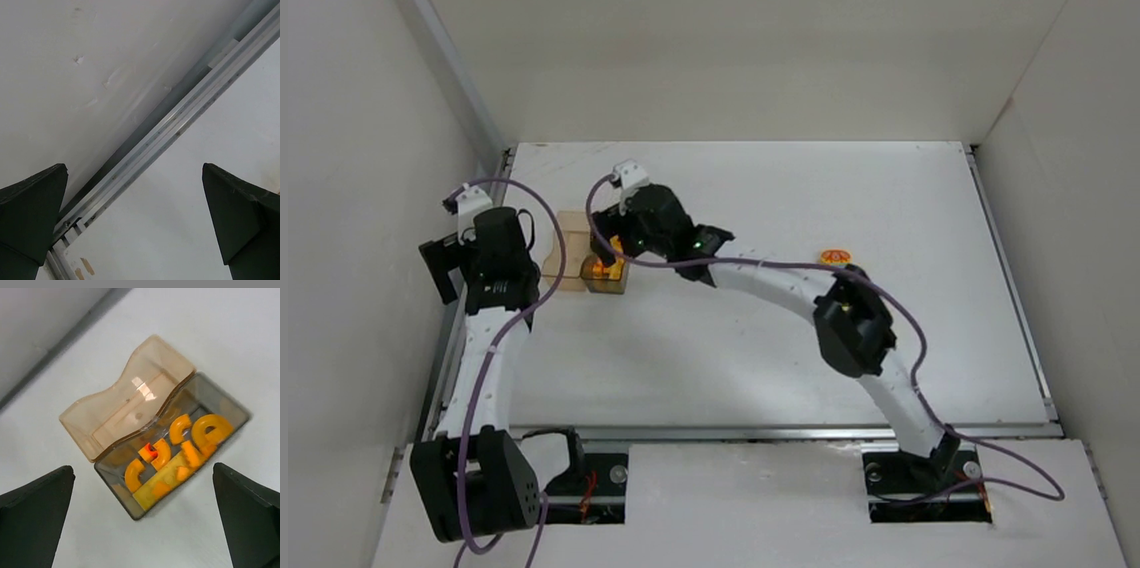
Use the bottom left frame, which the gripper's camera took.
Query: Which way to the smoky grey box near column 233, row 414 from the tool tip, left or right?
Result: right
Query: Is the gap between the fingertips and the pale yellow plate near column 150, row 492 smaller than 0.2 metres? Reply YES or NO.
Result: YES
